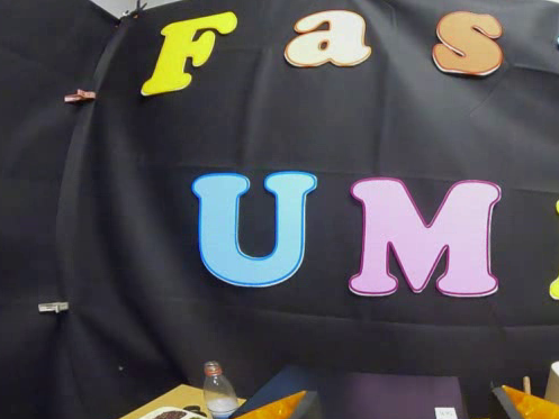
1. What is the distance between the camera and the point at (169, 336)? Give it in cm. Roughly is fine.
94 cm
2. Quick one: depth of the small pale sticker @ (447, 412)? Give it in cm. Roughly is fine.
39 cm
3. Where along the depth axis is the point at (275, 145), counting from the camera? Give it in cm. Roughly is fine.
94 cm
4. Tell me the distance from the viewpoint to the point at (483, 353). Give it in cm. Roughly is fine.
71 cm
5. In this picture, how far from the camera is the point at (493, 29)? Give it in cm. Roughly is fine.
84 cm
